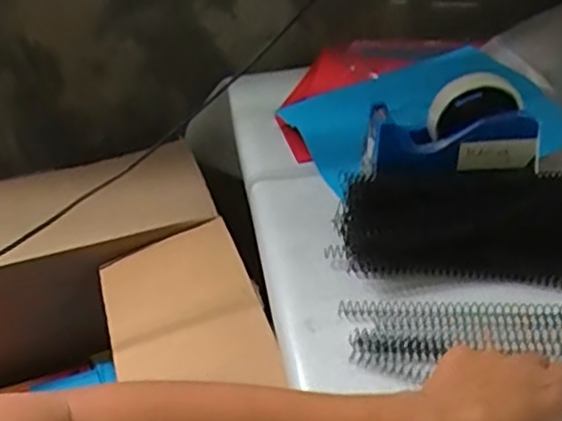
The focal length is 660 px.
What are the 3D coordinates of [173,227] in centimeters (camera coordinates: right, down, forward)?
(-13.9, 2.2, 84.2)

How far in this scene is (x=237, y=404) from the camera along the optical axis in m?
0.34

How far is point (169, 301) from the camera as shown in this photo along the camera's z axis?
2.504ft

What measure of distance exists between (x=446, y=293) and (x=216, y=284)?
0.30 m

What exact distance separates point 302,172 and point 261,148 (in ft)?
0.19

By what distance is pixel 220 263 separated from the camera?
77.2 centimetres

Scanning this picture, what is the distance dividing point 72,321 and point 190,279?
17.1 centimetres

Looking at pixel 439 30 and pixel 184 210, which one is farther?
pixel 439 30

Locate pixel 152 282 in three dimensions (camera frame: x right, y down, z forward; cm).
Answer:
(-15.7, 8.8, 79.8)

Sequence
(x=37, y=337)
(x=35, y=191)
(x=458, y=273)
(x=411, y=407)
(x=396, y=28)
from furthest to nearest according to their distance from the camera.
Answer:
1. (x=396, y=28)
2. (x=35, y=191)
3. (x=37, y=337)
4. (x=458, y=273)
5. (x=411, y=407)

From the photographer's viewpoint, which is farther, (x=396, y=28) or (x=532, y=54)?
(x=396, y=28)

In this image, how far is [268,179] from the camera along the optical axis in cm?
69.8

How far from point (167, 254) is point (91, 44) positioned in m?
0.35

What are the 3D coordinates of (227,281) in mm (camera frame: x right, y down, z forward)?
(-61, 81, 748)

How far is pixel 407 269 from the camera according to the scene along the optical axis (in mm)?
567

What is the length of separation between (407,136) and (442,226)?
102mm

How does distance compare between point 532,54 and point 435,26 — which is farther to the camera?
point 435,26

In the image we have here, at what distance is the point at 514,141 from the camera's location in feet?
2.05

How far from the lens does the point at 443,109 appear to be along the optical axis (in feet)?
2.05

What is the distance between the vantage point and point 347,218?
1.987 feet

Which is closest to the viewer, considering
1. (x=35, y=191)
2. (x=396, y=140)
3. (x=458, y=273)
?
(x=458, y=273)

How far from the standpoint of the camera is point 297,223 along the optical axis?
2.056 ft

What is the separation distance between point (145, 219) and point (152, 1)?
340 millimetres
